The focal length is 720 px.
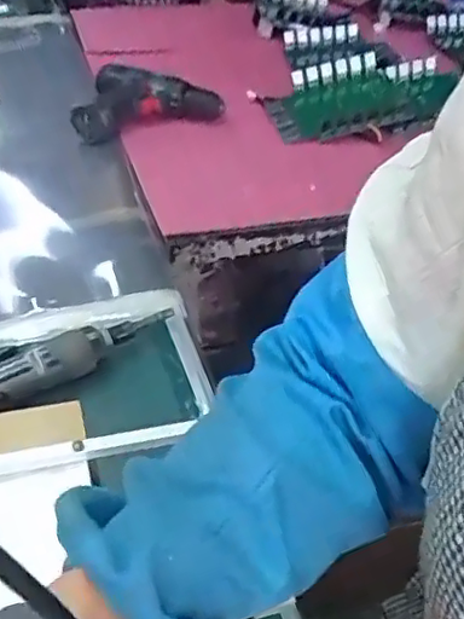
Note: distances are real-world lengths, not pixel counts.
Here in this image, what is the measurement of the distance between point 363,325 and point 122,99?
85.5 centimetres

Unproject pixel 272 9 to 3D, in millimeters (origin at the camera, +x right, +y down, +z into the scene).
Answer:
(78, -559, 1470)

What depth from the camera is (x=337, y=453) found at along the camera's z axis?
314 millimetres

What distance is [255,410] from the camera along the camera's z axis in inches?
12.91

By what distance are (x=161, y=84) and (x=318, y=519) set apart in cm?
91.1

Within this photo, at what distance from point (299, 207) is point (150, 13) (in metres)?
0.738

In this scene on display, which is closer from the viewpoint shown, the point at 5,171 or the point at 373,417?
the point at 373,417

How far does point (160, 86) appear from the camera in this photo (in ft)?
3.627

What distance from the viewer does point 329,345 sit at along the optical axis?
1.059ft

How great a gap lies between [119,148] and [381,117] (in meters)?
0.383

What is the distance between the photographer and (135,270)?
863 millimetres

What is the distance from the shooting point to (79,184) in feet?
3.405

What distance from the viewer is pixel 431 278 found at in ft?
0.907

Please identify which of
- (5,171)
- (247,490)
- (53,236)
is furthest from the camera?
(5,171)

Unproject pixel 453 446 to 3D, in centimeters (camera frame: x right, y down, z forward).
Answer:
(7.8, 4.9, 24.9)

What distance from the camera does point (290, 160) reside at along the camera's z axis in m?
1.070

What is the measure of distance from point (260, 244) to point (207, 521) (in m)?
0.650

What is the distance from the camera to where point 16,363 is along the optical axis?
25.34 inches

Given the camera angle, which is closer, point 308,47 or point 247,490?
point 247,490

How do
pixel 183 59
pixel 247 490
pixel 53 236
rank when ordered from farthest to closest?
pixel 183 59 > pixel 53 236 > pixel 247 490

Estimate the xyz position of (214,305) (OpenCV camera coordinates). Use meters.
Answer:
(-0.029, -0.003, 1.247)

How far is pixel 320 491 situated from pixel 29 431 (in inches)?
13.85

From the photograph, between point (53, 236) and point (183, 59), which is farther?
point (183, 59)
